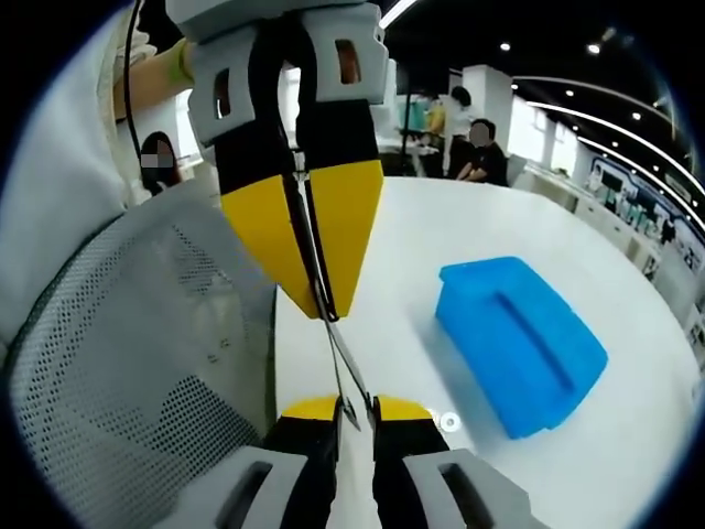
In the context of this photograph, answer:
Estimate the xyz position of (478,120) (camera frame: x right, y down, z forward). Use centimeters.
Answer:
(107.4, -142.2, 145.8)

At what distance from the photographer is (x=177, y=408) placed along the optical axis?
0.122 meters

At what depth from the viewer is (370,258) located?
0.314 meters

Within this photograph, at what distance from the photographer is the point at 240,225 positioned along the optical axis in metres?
0.062

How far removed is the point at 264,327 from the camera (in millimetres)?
229

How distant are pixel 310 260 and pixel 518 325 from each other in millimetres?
246

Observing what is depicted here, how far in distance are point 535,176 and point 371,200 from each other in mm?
3536

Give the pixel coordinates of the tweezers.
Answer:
[336,352]

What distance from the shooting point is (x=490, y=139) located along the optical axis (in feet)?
4.887

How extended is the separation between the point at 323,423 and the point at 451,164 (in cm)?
246.1

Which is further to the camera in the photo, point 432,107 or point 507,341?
point 432,107

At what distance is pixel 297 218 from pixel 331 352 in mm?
153

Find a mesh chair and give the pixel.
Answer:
[142,352]

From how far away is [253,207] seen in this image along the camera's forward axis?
6.0 centimetres

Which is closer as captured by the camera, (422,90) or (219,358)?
(219,358)

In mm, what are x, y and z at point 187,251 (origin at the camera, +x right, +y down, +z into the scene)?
(-150, -28, 169)

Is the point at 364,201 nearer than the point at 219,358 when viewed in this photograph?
Yes

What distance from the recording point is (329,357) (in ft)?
0.632

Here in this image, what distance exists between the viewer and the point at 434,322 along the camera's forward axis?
22.4 centimetres
